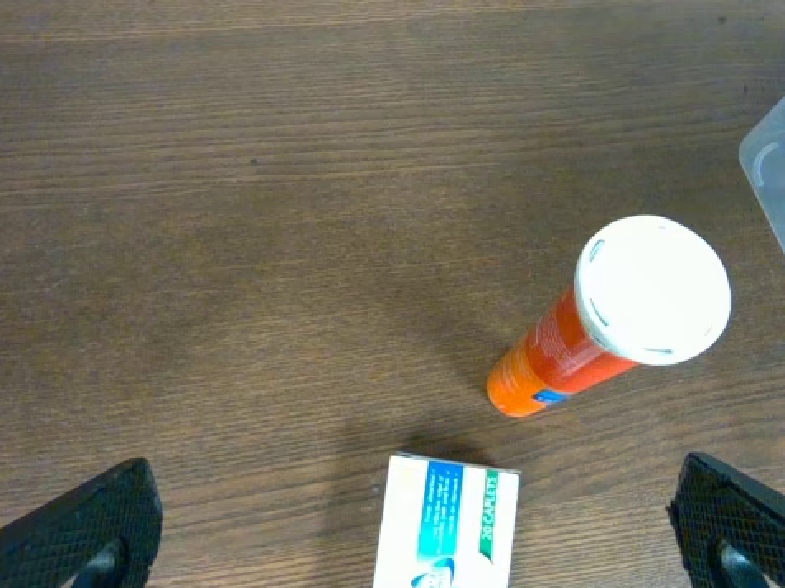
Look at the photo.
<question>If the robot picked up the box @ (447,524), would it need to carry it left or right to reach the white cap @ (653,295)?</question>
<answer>Right.</answer>
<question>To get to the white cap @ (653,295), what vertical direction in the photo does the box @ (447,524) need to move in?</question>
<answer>Up.</answer>
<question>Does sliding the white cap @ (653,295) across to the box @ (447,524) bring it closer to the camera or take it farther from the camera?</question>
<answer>Farther.</answer>
